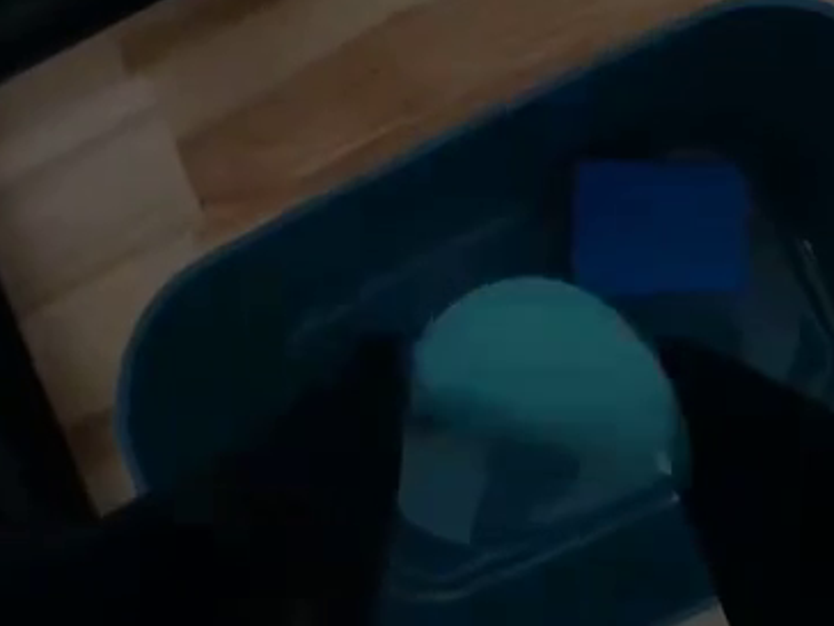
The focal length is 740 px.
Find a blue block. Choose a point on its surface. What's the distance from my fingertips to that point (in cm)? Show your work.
Where the fingertips would meet: at (544, 379), depth ≈ 11.0 cm
Blue block: at (661, 214), depth ≈ 16.3 cm
Ahead = object depth − fingertip depth = 16.3 − 11.0 = 5.3 cm
Right of the fingertips ≈ 3.1 cm
Down from the fingertips ≈ -2.7 cm
Distance = √(ahead² + right² + down²) = √(5.3² + 3.1² + (-2.7)²) = 6.7 cm
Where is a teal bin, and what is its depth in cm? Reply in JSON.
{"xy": [773, 83], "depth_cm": 14.9}
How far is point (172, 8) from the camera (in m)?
0.201
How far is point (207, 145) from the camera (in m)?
0.198
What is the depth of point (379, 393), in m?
0.085
